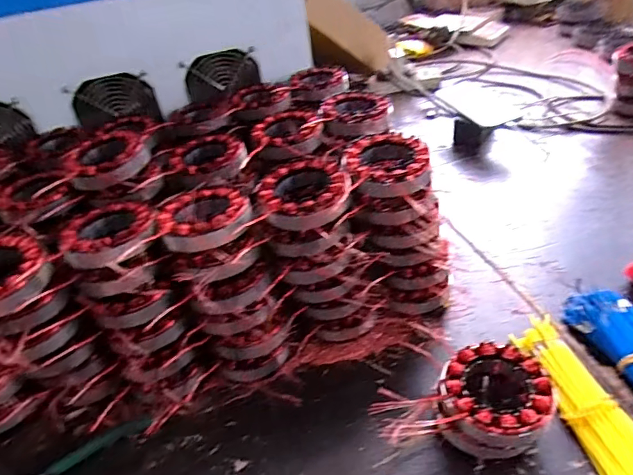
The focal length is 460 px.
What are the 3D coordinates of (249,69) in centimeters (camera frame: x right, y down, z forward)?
(-10.2, -25.8, 70.2)

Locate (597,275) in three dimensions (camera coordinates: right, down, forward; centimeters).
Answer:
(34.4, 4.6, 55.9)

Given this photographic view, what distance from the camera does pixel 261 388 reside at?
45.2cm

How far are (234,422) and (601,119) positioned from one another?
836 mm

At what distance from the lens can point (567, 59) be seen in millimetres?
1097

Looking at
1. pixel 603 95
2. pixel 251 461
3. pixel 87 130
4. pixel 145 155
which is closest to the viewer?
pixel 251 461

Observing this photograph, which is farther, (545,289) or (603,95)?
(603,95)

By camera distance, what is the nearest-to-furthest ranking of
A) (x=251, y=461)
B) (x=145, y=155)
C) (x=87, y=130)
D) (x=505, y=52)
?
(x=251, y=461)
(x=145, y=155)
(x=87, y=130)
(x=505, y=52)

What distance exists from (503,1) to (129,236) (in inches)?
56.62

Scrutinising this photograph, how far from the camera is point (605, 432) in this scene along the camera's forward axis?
0.381 metres

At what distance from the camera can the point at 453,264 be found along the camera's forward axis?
1.920ft

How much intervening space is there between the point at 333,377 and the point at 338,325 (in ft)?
0.183

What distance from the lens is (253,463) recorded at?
418 mm

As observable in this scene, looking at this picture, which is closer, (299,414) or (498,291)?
(299,414)

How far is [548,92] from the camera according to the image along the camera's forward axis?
1061 millimetres

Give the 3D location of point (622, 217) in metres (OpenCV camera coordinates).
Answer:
(0.423, -0.027, 0.632)

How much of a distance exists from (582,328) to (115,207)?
0.495 metres

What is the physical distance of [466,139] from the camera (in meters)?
0.823

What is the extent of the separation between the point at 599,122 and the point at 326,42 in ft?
1.952

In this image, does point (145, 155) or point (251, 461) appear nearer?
point (251, 461)

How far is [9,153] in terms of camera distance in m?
0.607

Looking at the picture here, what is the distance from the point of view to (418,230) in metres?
0.443

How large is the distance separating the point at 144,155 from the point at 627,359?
52.4cm
